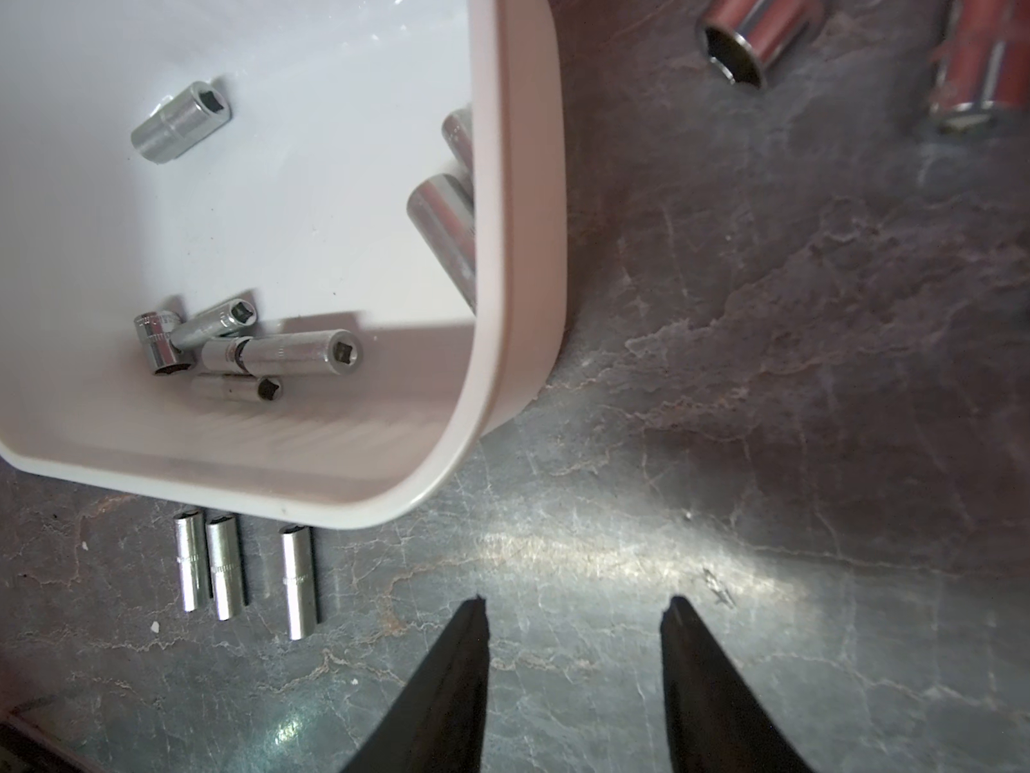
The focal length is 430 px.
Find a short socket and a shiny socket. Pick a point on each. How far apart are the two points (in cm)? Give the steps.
Short socket: at (166, 358), depth ≈ 20.3 cm
Shiny socket: at (441, 205), depth ≈ 14.2 cm
Offset across the image ≈ 15.4 cm
Depth offset = 20.3 − 14.2 = 6.1 cm
Distance = √(offset across the image² + depth offset²) = √(15.4² + 6.1²) = 16.6 cm
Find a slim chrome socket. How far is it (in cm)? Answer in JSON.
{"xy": [299, 572], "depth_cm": 19.4}
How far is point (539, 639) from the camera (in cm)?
16.0
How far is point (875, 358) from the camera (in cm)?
11.4
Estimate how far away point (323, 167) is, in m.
0.17
